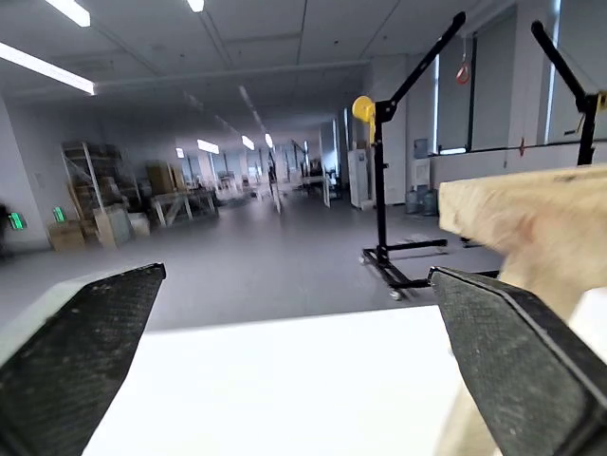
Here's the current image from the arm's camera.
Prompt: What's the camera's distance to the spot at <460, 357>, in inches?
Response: 3.1 inches.

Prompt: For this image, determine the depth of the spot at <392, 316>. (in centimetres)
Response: 46.9 centimetres.

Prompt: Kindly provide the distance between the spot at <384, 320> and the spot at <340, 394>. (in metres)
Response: 0.166 metres.

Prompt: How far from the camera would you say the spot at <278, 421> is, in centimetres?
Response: 30.8 centimetres.

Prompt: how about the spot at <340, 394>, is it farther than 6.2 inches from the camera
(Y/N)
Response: Y.

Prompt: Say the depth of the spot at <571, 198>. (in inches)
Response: 4.4 inches.

